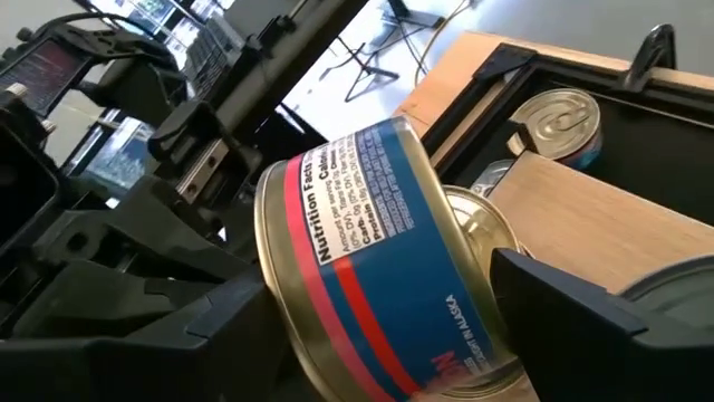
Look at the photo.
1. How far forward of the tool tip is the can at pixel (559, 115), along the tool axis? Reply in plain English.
Looking down the gripper's axis, the fingertips are behind the can at pixel (559, 115) by 276 millimeters.
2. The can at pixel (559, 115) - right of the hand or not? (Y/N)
Y
